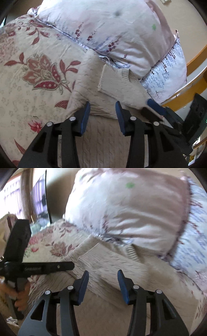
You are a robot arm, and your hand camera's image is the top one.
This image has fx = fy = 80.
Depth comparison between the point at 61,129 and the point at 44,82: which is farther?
The point at 44,82.

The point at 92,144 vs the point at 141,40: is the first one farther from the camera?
No.

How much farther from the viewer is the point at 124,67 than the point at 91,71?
10.9 centimeters.

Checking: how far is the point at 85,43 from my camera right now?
20.9 centimeters.

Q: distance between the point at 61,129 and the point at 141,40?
27.1 centimeters.

